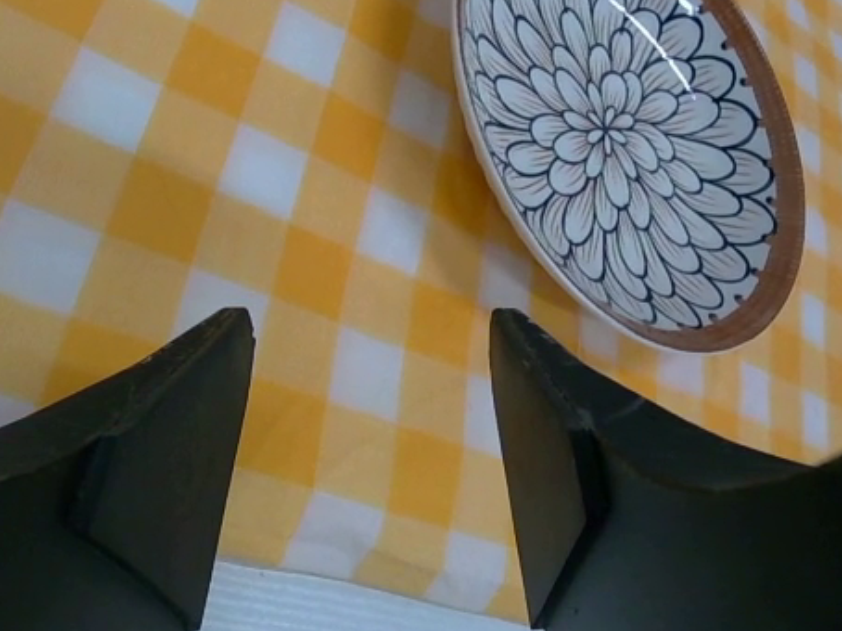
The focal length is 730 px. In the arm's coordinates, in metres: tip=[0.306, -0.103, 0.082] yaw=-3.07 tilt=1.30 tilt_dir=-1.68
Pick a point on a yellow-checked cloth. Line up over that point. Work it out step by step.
Yellow-checked cloth: at (134, 77)
Spot straight below the gripper: (252, 379)
Error right in the picture ≈ -0.043 m
Error up in the picture ≈ 0.084 m
Picture right, in the arm's axes = (cos(yaw), sin(yaw)) = (cos(-3.07), sin(-3.07)) = (-0.997, -0.072)
Picture up, in the arm's axes = (-sin(yaw), cos(yaw)) = (0.072, -0.997)
Move = error right × picture right + error up × picture up = -0.043 × (-0.997, -0.072) + 0.084 × (0.072, -0.997) = (0.049, -0.081) m
Goal = tip + move = (0.306, -0.103) + (0.049, -0.081) = (0.355, -0.184) m
Length of the move = √(0.049² + (-0.081)²) = 0.095 m
Lined up to begin with (within 0.02 m)? 0.095 ≥ 0.02, so no
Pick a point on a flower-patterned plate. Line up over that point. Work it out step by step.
Flower-patterned plate: at (629, 123)
Spot straight below the gripper: (252, 379)
Error right in the picture ≈ 0.168 m
Error up in the picture ≈ 0.128 m
Picture right, in the arm's axes = (cos(yaw), sin(yaw)) = (cos(-3.07), sin(-3.07)) = (-0.997, -0.072)
Picture up, in the arm's axes = (-sin(yaw), cos(yaw)) = (0.072, -0.997)
Move = error right × picture right + error up × picture up = 0.168 × (-0.997, -0.072) + 0.128 × (0.072, -0.997) = (-0.158, -0.140) m
Goal = tip + move = (0.306, -0.103) + (-0.158, -0.140) = (0.148, -0.243) m
Length of the move = √((-0.158)² + (-0.140)²) = 0.211 m
Lined up to begin with (within 0.02 m)? 0.211 ≥ 0.02, so no
